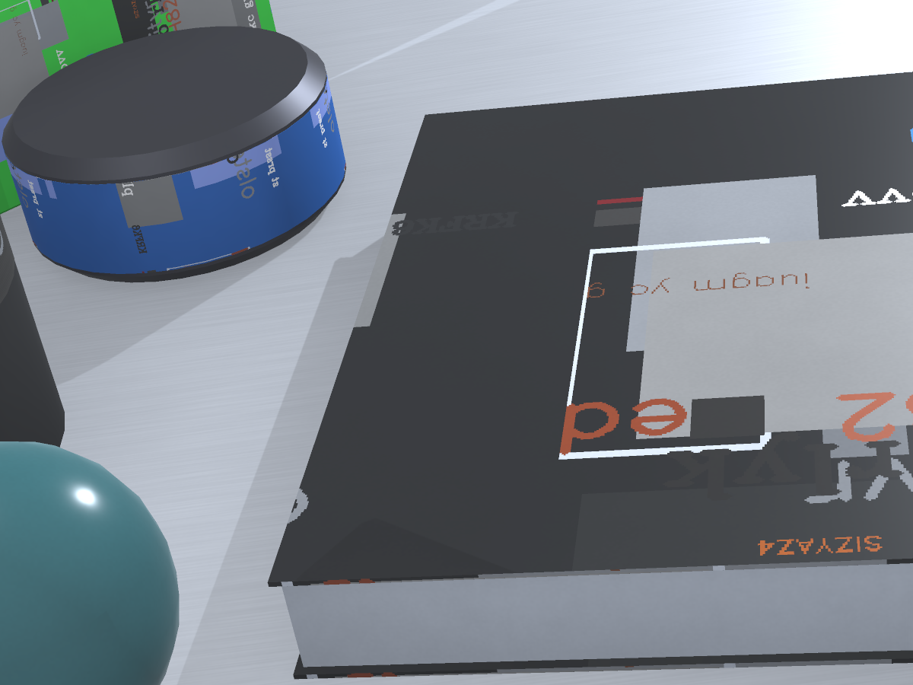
Q: Report the point-to-point distance between the can at pixel (176, 153) and the surface at (440, 612).
A: That's roughly 16.8 centimetres.
Q: the surface at (45, 365) further than 21 centimetres from cam
Answer yes or no.
A: yes
Q: At what distance from the camera does the can at pixel (176, 153) appear?
A: I'd say 44.5 centimetres.
Q: Given the surface at (440, 612) and the surface at (337, 106), return the one farther from the camera.
A: The surface at (337, 106), by depth.
Q: Which is further into the scene, the surface at (33, 433) or the surface at (853, 20)?
A: I think the surface at (853, 20).
Q: Distance, the surface at (45, 365) to the surface at (61, 465)?
A: Around 10.5 centimetres.
